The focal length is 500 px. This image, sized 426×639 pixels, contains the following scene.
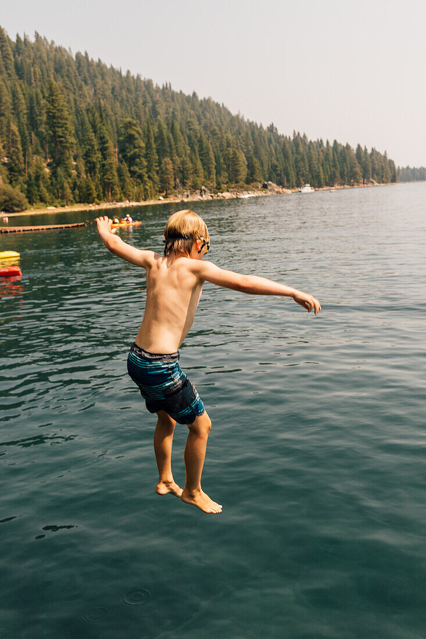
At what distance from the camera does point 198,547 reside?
4980 mm

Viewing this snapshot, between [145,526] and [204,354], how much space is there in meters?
6.94

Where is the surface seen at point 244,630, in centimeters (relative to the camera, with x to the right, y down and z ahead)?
(25, 247, 397)

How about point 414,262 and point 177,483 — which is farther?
point 414,262

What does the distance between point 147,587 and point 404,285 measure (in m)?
16.7

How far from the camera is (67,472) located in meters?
6.75

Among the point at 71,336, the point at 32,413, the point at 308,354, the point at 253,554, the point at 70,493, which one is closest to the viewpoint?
the point at 253,554

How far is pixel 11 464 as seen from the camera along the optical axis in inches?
278

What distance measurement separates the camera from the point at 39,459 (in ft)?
23.5

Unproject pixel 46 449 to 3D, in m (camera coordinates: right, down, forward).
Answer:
(-2.48, 1.94, 7.46)

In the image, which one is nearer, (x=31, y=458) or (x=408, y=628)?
(x=408, y=628)

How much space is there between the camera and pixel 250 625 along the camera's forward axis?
13.2ft

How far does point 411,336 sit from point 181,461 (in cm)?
794

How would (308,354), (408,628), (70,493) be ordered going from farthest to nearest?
(308,354) > (70,493) > (408,628)

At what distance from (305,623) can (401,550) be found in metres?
1.32

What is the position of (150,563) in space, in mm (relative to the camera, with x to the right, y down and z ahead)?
(-597, 2323, 4762)

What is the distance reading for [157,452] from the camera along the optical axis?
5.47 meters

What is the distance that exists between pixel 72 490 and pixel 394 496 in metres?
3.86

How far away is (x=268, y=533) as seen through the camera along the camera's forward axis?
5137 millimetres

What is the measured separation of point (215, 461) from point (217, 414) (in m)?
1.67

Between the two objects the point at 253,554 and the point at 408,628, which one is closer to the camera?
the point at 408,628

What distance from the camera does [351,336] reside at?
1274cm

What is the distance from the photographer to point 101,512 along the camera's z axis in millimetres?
5742
